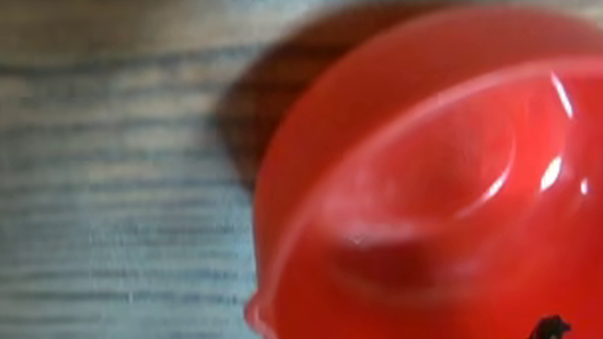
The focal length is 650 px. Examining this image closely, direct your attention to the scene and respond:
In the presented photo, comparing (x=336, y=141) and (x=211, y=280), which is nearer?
(x=336, y=141)

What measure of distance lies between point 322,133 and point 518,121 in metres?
0.040

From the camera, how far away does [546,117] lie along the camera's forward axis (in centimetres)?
10.4

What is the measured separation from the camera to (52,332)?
0.117 meters

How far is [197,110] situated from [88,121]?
0.017 m

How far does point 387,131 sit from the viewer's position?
0.070 metres

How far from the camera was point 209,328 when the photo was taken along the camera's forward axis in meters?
0.123

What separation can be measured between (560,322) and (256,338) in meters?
0.053

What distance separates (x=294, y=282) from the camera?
0.101 meters

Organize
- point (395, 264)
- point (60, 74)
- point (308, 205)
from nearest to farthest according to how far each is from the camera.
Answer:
point (308, 205), point (60, 74), point (395, 264)

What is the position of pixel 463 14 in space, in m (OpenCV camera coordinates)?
(0.022, -0.022, 0.094)

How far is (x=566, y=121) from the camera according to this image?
104 millimetres

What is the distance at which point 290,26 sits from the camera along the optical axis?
0.098 m

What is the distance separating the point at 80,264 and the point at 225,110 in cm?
3.9

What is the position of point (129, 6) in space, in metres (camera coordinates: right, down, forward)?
(-0.025, -0.024, 0.091)

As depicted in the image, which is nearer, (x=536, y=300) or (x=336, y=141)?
(x=336, y=141)

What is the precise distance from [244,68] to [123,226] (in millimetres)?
35

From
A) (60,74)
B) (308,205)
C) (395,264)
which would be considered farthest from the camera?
(395,264)

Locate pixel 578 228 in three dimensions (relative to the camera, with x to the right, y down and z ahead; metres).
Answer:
(0.043, 0.009, 0.109)

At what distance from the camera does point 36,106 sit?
96mm

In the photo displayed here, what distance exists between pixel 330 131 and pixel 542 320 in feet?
0.167

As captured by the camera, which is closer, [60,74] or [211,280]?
[60,74]

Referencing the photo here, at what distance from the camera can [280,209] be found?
7.9 centimetres
